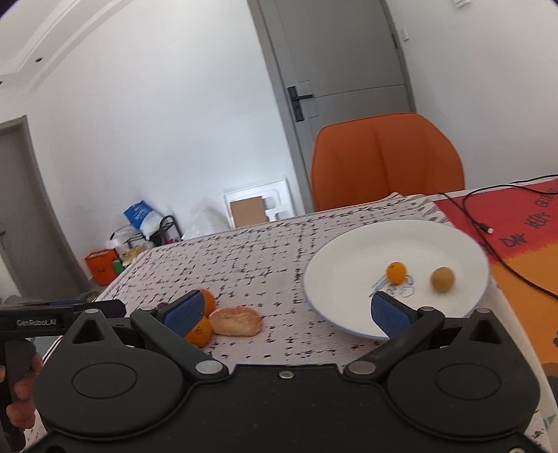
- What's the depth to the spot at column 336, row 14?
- about 1.21 m
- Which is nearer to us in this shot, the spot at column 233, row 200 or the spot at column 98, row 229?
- the spot at column 233, row 200
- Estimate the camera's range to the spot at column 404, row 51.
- about 1.23 m
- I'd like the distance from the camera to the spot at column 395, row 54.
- about 1.29 m
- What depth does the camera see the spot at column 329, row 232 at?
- about 0.43 m
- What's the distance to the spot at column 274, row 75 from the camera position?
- about 1.44 m
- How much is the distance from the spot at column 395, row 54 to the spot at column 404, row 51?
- about 0.07 m
